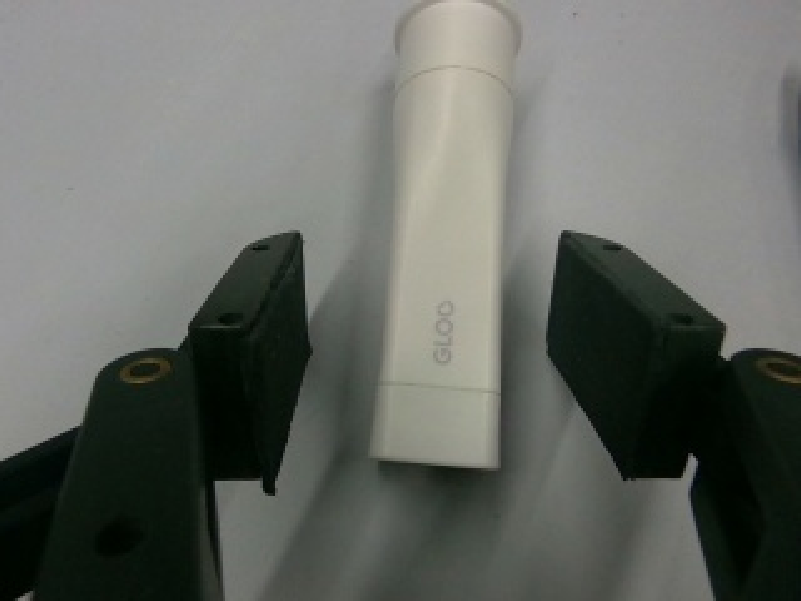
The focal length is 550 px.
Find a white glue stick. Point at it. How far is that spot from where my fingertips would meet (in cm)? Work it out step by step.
Where the fingertips would meet: at (438, 310), depth ~ 11.2 cm
White glue stick: at (449, 251), depth ~ 9.1 cm
Forward = object depth - fingertip depth = 9.1 - 11.2 = -2.1 cm
Right of the fingertips ~ 0.0 cm
Down from the fingertips ~ -1.0 cm
Total distance = sqrt(forward**2 + right**2 + down**2) = sqrt((-2.1)**2 + 0.0**2 + (-1.0)**2) = 2.3 cm
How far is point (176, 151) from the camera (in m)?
0.124
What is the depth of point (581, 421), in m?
0.101
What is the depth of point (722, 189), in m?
0.117
